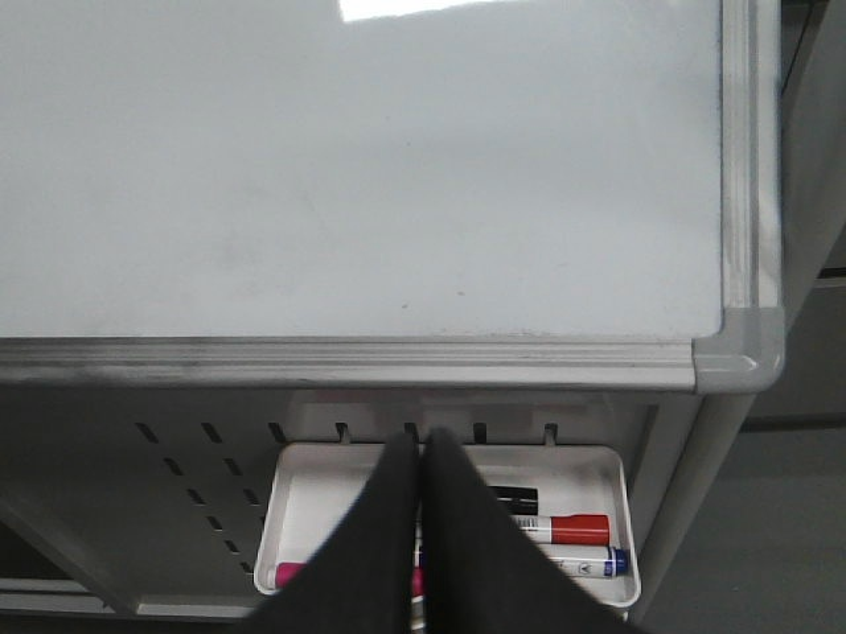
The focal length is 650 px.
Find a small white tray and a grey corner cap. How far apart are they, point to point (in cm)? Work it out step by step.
Small white tray: pixel (319, 478), depth ≈ 39.2 cm
Grey corner cap: pixel (742, 359), depth ≈ 23.8 cm
Difference in the image plane ≈ 20.0 cm
Depth difference = 39.2 - 23.8 = 15.4 cm
Total distance = √(difference in the image plane² + depth difference²) = √(20.0² + 15.4²) = 25.2 cm
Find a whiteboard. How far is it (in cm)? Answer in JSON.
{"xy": [228, 168], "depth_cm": 25.6}
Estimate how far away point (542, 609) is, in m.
0.06
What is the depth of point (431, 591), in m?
0.09
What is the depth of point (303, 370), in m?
0.25
